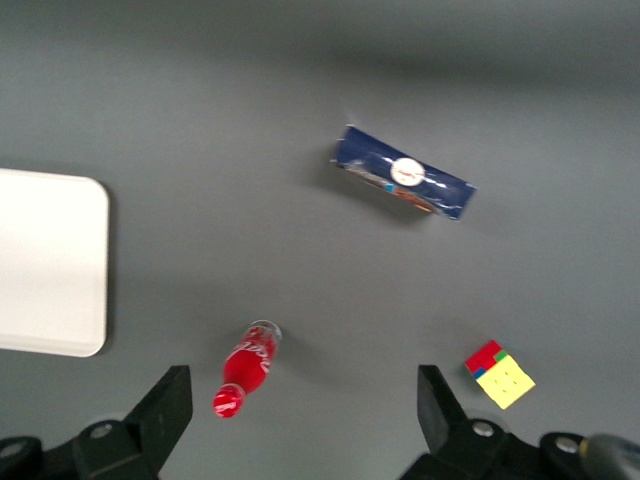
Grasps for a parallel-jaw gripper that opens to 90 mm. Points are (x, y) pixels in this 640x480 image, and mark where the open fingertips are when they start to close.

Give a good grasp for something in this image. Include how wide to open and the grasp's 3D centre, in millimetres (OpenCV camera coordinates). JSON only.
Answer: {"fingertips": [[475, 389], [518, 354]], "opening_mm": 77, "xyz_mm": [243, 187, 542]}

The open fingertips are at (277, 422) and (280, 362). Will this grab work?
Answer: No

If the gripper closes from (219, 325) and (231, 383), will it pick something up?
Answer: No

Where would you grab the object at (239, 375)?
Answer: [[217, 367], [255, 408]]

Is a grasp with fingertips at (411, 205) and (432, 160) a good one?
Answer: Yes

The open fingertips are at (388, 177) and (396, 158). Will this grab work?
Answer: No

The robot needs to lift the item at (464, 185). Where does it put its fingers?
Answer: [[390, 195], [412, 150]]

